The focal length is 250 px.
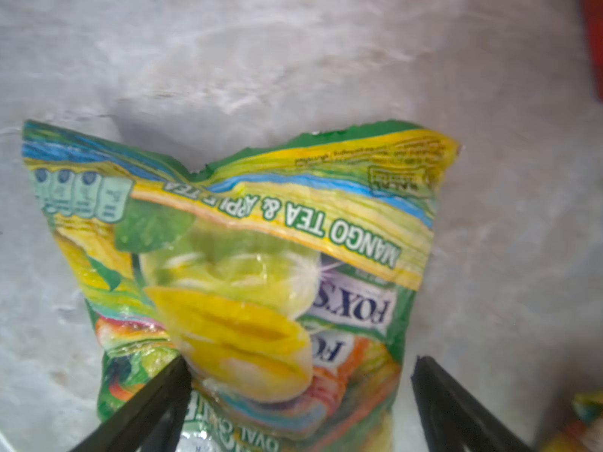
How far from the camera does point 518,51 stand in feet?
0.28

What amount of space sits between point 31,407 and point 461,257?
8.46 inches

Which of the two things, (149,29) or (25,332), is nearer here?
(149,29)

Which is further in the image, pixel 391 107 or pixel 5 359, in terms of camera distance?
pixel 5 359

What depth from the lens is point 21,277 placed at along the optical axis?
11.6 centimetres

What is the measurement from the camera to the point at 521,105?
8.9cm

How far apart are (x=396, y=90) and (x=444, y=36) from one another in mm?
22

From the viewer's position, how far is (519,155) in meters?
0.09

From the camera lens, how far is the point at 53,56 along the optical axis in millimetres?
98

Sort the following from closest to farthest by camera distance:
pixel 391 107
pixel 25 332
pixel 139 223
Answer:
pixel 139 223, pixel 391 107, pixel 25 332

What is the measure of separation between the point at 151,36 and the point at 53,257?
9.8cm

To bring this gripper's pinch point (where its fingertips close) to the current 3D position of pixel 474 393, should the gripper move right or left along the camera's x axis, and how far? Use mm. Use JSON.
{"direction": "right", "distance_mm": 75}

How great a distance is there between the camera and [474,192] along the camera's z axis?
0.10 meters

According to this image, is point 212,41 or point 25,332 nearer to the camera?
point 212,41

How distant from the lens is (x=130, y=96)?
9.8 cm

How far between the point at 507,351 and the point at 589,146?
0.08m

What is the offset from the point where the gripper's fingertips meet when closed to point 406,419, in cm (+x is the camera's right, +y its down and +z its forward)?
(4.7, 3.1, 1.9)

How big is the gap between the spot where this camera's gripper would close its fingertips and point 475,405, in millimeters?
54

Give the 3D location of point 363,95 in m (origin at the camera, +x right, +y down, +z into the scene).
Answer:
(0.022, -0.045, 0.092)

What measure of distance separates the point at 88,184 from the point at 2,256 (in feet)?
0.29

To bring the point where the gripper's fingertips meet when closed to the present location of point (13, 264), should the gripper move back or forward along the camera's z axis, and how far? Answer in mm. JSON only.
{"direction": "forward", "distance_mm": 21}

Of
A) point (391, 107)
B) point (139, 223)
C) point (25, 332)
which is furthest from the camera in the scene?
point (25, 332)

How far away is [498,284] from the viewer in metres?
0.10

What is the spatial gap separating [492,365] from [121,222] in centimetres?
14.7

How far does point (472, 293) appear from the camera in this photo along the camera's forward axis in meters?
0.10

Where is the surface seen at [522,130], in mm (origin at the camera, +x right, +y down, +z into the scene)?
(79, -32, 90)

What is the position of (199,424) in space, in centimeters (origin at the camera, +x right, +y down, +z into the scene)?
(-3.2, 5.8, 7.9)
